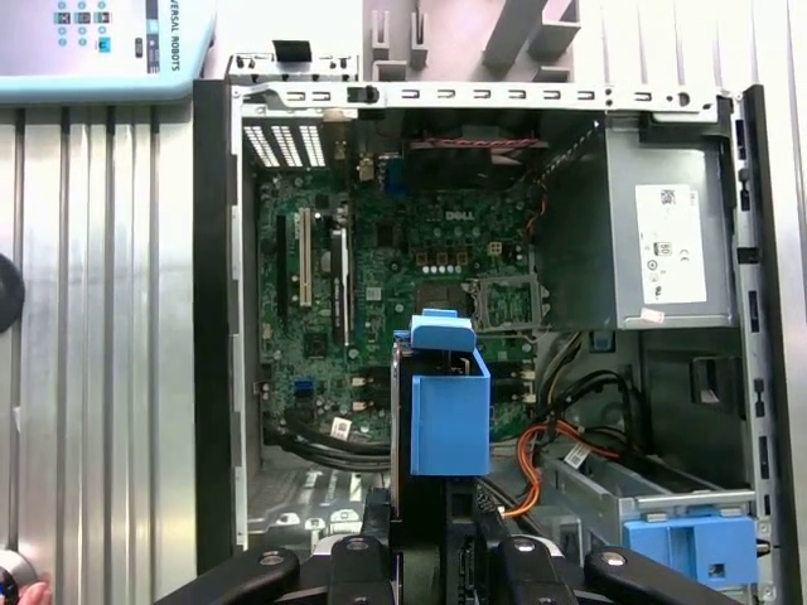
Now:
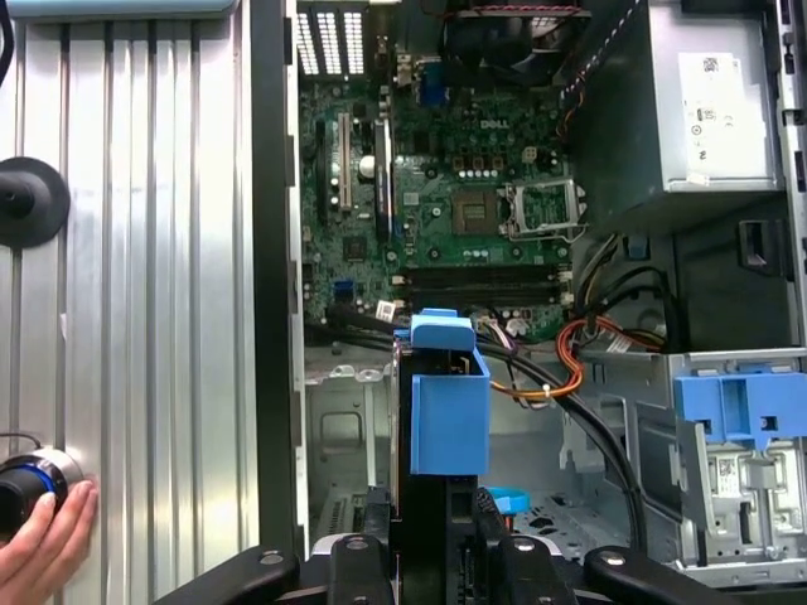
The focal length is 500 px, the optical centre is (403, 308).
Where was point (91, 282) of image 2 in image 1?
[46, 376]
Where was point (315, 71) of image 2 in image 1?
[276, 164]
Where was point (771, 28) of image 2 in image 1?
[727, 162]
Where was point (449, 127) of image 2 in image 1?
[413, 219]
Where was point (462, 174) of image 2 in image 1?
[425, 270]
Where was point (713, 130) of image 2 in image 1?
[668, 265]
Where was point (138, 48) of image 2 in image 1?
[95, 132]
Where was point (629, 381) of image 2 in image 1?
[585, 504]
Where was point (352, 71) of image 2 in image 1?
[313, 164]
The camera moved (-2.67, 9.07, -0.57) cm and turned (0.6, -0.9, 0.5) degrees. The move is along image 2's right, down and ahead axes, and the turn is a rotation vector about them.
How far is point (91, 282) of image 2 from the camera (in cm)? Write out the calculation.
In image 1: (46, 376)
Lens distortion: small
Corrected for the turn = (46, 376) rotated by (-0.6, 0.9, -0.5) degrees = (58, 384)
Parallax in y = 384 - 282 = 102 px
Pixels from centre = 384 - 308 = 76 px
Depth = (focal length · move down - pixels from centre · move ahead) / parallax = (500 · 9.07 - 76 · (-0.57)) / 102 = (4535 - (-43.32)) / 102 = 4578.32 / 102 = 44.9 cm
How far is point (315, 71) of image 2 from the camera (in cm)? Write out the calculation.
In image 1: (276, 164)
Lens distortion: small
Corrected for the turn = (276, 164) rotated by (-0.6, 0.9, -0.5) degrees = (283, 171)
Parallax in y = 171 - 71 = 100 px
Pixels from centre = 171 - 308 = -137 px
Depth = (focal length · move down - pixels from centre · move ahead) / parallax = (500 · 9.07 - (-137) · (-0.57)) / 100 = (4535 - 78.09) / 100 = 4456.91 / 100 = 44.6 cm
